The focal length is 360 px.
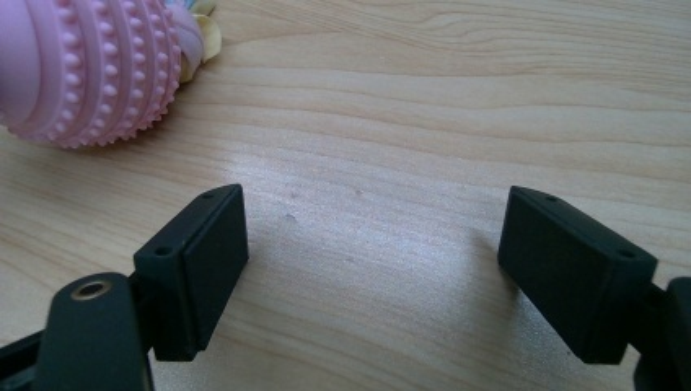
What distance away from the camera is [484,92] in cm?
13.1

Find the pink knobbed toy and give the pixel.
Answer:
(85, 69)

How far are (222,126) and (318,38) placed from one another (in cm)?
5.5

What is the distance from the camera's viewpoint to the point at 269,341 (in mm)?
91

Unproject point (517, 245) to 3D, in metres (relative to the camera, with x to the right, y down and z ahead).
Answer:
(0.040, 0.012, 0.082)

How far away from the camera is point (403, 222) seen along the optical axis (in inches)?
4.20

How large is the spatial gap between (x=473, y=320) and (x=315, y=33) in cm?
12.2

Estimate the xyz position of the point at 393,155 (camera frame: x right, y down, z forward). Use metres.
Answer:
(0.016, -0.013, 0.118)

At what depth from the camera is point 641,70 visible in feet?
0.447

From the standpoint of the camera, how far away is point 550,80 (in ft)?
0.439

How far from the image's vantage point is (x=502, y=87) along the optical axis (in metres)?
0.132

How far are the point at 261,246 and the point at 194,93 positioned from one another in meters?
0.067

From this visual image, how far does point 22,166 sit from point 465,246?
14.5 centimetres

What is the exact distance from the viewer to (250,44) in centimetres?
14.3

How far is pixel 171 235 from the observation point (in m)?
0.066

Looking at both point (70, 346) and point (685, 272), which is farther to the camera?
point (685, 272)

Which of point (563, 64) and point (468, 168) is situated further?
point (563, 64)

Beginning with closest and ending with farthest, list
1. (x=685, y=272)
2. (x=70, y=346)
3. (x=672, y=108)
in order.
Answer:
(x=70, y=346) < (x=685, y=272) < (x=672, y=108)
